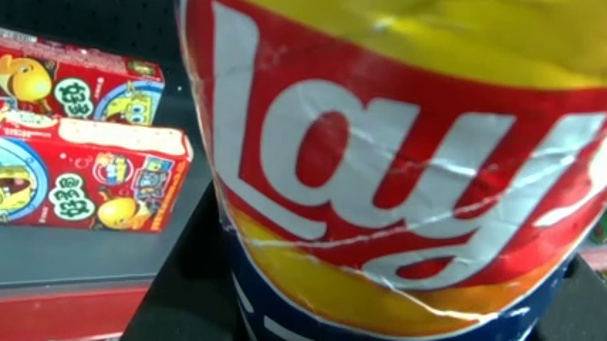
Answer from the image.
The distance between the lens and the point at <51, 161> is 14.3 inches.
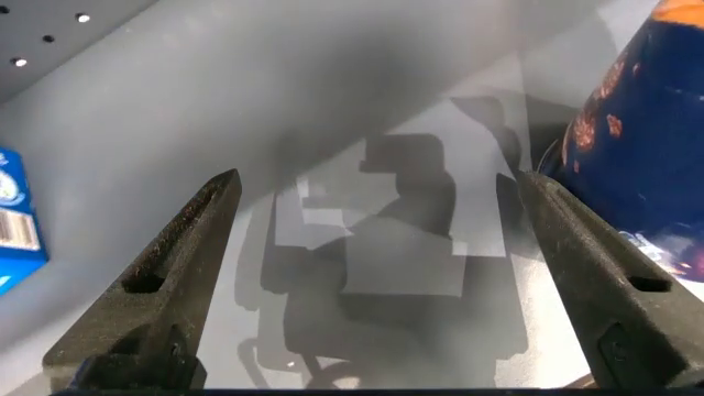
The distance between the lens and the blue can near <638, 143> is 3.6 inches.
